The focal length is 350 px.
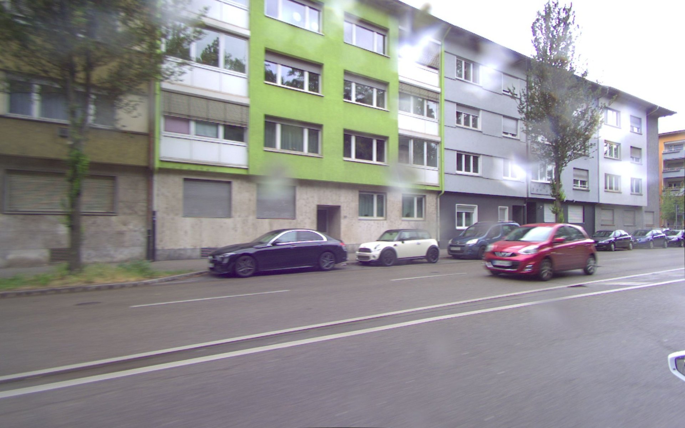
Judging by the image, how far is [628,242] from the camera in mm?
24889

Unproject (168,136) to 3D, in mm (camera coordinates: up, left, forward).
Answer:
(2932, 6758, 13405)

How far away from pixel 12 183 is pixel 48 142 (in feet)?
5.47

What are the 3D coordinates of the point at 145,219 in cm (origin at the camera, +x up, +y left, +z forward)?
(-11, 752, 1324)

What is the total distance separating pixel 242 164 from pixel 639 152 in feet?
131

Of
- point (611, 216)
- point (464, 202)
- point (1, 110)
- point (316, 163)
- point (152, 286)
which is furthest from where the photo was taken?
point (611, 216)

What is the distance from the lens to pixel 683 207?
153ft

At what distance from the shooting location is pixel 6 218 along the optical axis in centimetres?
1116

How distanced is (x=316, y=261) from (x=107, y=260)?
24.8ft

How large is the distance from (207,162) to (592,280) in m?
13.6

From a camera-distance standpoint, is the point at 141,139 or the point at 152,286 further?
the point at 141,139

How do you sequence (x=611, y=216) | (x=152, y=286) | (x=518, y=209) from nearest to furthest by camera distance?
(x=152, y=286)
(x=518, y=209)
(x=611, y=216)

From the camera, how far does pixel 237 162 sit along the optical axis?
1489 centimetres

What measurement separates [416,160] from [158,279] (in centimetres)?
1643

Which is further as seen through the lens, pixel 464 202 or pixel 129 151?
pixel 464 202

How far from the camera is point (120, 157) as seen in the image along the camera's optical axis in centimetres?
1254

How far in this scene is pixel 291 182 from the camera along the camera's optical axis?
16472 mm

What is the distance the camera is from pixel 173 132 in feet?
44.5

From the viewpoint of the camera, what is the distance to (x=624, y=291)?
7588mm

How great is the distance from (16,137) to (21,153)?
50 centimetres

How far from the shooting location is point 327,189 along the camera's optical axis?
1748 centimetres

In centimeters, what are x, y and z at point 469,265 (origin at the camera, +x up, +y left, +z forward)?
(-176, -463, 1311)

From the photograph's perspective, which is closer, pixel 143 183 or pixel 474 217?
pixel 143 183
